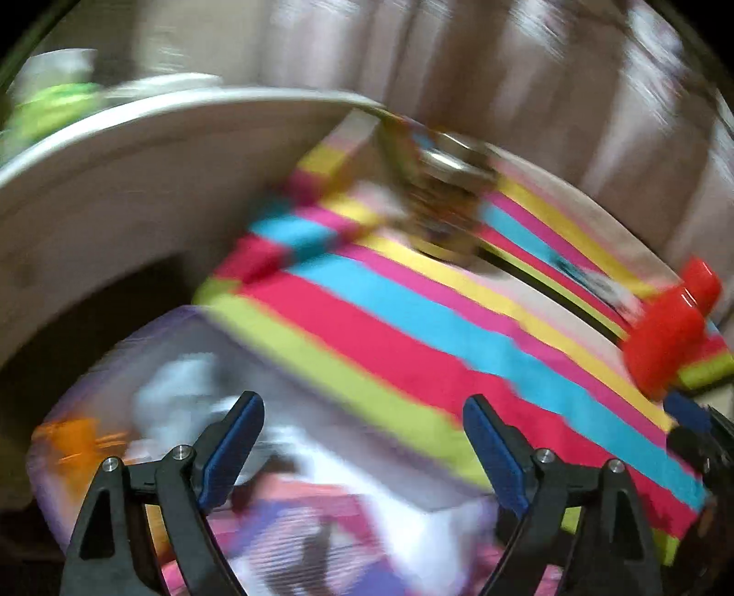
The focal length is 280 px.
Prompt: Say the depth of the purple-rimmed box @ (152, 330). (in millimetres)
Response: Close to 206 mm.

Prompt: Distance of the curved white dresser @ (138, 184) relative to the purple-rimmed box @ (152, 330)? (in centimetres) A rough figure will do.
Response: About 17 cm apart.

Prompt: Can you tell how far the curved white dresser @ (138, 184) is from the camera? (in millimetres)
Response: 216 mm, roughly.

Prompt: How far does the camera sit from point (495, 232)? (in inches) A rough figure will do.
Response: It's 20 in away.

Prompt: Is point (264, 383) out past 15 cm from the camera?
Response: Yes.

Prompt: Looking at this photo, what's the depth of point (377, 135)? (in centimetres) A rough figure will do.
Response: The depth is 36 cm.

